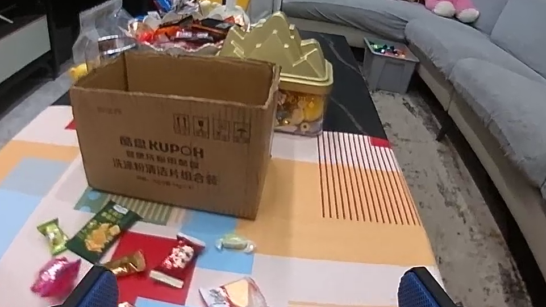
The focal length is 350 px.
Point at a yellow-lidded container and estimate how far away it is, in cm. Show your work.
Pixel: (305, 80)
Edges: (252, 26), (323, 120)
Size in pixels = sqrt((323 - 252)**2 + (120 - 26)**2) = 118 px
True size ~ 19.4 cm
Distance = focal length * true size / size in pixels = 350 * 19.4 / 118 = 57.5 cm
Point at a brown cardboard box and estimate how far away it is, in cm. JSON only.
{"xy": [166, 129], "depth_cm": 35.7}
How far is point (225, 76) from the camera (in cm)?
46.5
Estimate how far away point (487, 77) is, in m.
0.990
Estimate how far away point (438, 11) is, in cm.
189.9
